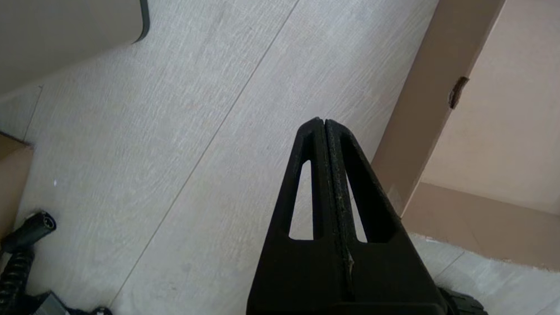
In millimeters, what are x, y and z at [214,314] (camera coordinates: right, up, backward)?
(-110, -263, -614)

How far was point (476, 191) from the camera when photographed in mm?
492

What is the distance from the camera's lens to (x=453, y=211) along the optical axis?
44.0 centimetres

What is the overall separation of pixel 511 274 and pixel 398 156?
346 mm

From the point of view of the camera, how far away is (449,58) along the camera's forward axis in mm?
335

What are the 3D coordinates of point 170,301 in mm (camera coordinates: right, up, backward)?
(-181, -237, -606)

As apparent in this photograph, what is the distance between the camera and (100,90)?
1.487ft

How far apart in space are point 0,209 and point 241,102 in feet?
1.114

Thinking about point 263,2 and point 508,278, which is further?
point 508,278

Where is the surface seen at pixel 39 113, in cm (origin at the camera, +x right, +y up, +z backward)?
(-30.7, 5.6, -46.9)

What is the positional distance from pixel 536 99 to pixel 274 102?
0.325 m

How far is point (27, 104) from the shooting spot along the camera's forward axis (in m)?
0.463

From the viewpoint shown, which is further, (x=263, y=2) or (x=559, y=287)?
(x=559, y=287)

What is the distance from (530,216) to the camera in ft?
1.577

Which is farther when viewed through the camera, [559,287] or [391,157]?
[559,287]

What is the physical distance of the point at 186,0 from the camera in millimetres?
405

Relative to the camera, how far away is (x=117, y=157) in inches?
19.42

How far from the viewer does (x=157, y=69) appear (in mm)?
440

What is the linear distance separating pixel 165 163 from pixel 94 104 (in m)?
0.115

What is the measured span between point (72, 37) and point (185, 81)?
0.543 ft

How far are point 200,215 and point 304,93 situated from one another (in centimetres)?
23.3
